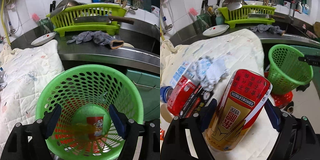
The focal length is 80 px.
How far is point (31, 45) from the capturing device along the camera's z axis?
0.508 meters

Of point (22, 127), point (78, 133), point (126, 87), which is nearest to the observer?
point (22, 127)

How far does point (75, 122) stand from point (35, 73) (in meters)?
0.275

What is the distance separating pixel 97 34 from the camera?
0.267 metres

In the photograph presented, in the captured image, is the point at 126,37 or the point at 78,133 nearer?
the point at 78,133

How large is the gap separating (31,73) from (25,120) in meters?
0.162

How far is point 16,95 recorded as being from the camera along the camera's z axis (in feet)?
0.630

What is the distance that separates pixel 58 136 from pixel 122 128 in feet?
0.614

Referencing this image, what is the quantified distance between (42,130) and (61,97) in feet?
0.710

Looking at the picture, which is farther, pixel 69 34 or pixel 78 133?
pixel 69 34

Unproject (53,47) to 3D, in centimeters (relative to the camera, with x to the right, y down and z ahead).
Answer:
(-10.3, -12.8, 28.1)

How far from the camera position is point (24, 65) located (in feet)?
0.888

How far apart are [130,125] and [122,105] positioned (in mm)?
186

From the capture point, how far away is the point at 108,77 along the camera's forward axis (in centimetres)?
24.9

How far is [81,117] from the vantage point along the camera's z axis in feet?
1.170

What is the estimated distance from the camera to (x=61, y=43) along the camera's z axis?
0.363 metres

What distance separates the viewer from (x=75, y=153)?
121 mm

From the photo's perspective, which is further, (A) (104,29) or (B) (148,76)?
(A) (104,29)

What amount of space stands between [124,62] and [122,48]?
2.79 inches

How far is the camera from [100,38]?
26.1 centimetres

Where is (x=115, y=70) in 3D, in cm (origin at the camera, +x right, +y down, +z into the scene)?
(10.7, -3.0, 22.3)

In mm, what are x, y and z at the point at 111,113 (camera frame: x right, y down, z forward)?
(43, 46, 97)

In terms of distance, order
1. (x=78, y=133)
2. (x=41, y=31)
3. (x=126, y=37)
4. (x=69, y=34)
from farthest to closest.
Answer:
(x=41, y=31), (x=126, y=37), (x=69, y=34), (x=78, y=133)
